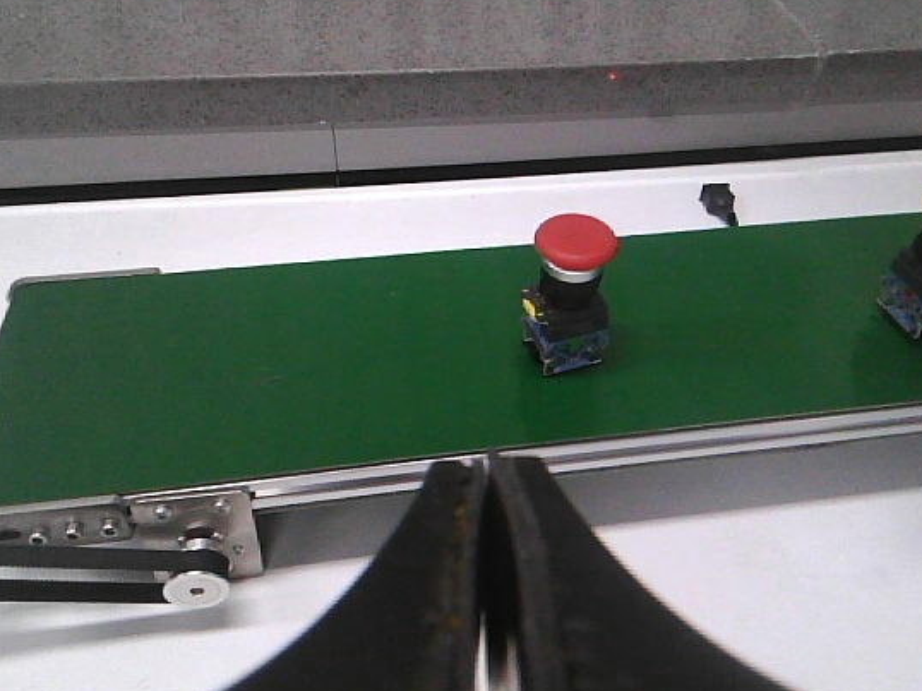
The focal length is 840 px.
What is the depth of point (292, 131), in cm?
62.6
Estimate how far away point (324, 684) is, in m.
0.06
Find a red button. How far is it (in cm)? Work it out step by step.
Position in the image: (576, 242)
Endpoints: (535, 241), (619, 241)
Apparent size = 619 - 535 = 84 px
Physical size ≈ 3.7 cm
Depth = focal length × physical size / apparent size = 840 × 3.7 / 84 = 37.0 cm
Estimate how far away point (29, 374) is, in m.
0.41
